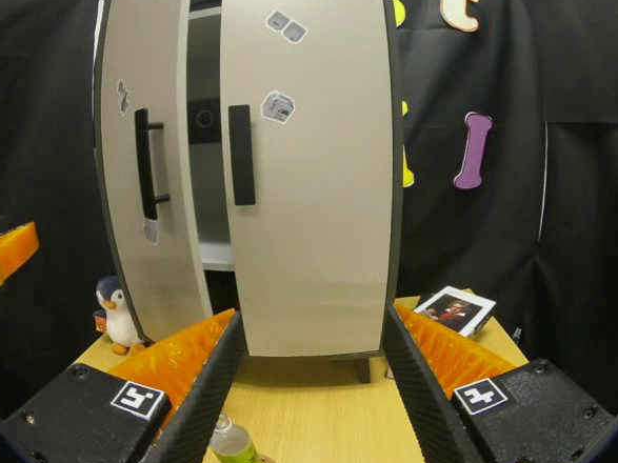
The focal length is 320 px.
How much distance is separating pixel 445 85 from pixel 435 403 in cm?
107.5

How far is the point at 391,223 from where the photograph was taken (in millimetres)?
473

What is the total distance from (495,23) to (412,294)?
4.075 ft

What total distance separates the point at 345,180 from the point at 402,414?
48.9 centimetres

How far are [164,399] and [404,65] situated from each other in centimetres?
107.1

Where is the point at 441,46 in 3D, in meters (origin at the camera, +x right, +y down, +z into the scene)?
(0.455, -0.690, 0.819)

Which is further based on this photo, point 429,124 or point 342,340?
point 429,124

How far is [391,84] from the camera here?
1.317 ft

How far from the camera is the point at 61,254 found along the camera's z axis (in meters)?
0.751

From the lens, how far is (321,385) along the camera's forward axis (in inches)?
22.91

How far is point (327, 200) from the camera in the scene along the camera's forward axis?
45.2 cm

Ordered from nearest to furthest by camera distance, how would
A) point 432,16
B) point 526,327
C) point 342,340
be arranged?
1. point 342,340
2. point 432,16
3. point 526,327

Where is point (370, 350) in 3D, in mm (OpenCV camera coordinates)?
(113, 255, 548)

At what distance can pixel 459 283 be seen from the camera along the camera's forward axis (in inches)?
43.70

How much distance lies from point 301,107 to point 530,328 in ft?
4.568

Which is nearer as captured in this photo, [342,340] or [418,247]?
[342,340]

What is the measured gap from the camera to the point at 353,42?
0.372 m

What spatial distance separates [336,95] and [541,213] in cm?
109.1

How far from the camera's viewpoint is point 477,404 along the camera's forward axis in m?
0.066

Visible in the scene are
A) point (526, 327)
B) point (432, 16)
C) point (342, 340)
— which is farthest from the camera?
point (526, 327)

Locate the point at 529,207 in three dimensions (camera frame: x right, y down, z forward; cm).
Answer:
(85.4, -8.1, 100.3)

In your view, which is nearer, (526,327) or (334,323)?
(334,323)

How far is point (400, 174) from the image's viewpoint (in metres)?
0.450
